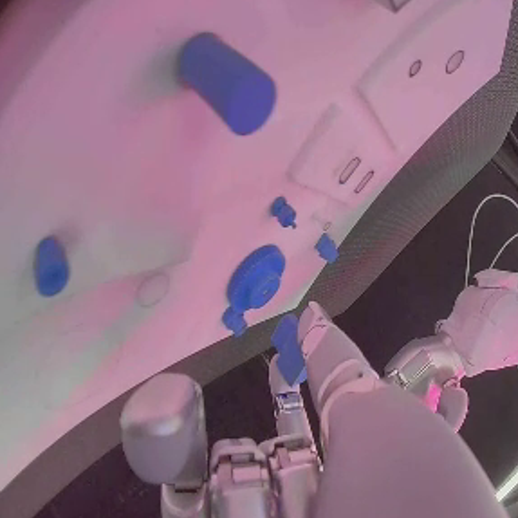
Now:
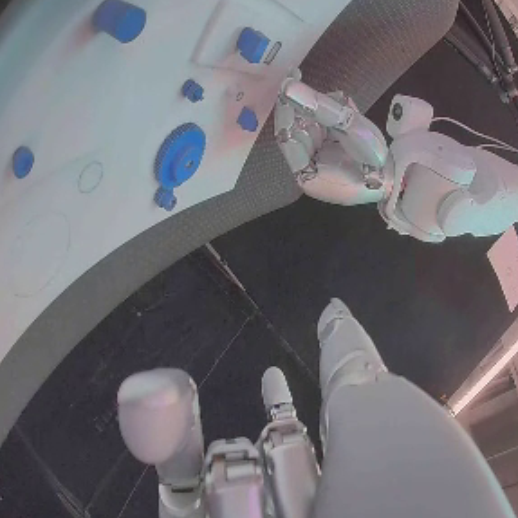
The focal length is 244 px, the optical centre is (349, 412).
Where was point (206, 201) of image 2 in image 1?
[268, 319]
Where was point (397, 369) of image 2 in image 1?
hidden
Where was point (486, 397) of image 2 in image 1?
[509, 501]
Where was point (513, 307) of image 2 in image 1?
out of view
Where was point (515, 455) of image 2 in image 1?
out of view
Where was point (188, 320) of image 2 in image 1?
[224, 410]
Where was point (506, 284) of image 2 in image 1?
out of view
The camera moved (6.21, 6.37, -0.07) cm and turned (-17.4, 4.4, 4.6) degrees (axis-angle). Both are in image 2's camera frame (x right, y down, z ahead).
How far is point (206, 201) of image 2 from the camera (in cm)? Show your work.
Same point in image 1: (268, 319)
Lens distortion: too large to triangulate
Depth by eye ≈ 27.6 cm
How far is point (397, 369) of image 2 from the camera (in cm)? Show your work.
Same point in image 1: hidden, so can't triangulate
Depth by eye ≈ 116.7 cm
